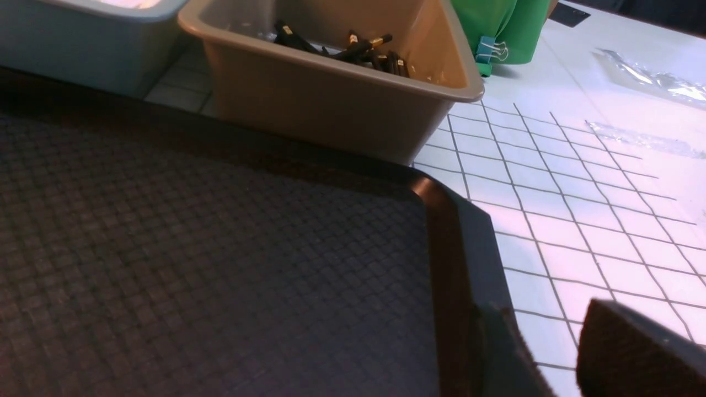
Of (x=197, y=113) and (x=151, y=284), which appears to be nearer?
(x=151, y=284)

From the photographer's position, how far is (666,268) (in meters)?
0.421

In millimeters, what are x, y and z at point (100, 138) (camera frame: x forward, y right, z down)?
(360, -188, -50)

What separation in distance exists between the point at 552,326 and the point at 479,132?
10.36 inches

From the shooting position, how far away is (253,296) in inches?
10.98

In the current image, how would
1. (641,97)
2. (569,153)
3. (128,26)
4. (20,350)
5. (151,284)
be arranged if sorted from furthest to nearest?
(641,97) > (569,153) > (128,26) > (151,284) > (20,350)

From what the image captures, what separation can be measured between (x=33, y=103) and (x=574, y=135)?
1.787 ft

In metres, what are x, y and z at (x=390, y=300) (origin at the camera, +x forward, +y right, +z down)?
(0.302, 0.017, 0.056)

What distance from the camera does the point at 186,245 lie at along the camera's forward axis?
0.298 m

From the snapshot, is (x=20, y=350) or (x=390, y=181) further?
(x=390, y=181)

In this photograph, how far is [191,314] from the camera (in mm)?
260

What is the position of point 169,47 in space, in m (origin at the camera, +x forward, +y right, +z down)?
(0.437, -0.168, -0.140)

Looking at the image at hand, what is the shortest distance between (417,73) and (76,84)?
0.346 metres

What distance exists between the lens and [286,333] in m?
0.264

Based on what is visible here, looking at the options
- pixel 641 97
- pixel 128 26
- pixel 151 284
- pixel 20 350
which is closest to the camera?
pixel 20 350

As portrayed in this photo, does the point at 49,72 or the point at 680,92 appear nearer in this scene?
the point at 49,72

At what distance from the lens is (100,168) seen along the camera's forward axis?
334 millimetres

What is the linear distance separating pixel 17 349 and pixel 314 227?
0.175m

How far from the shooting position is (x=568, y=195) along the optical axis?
480mm

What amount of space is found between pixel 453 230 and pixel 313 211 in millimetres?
98

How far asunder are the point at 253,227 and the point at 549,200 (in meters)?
0.280

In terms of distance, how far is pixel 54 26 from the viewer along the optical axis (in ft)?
1.125

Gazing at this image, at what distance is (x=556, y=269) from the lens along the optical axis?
38.2 centimetres
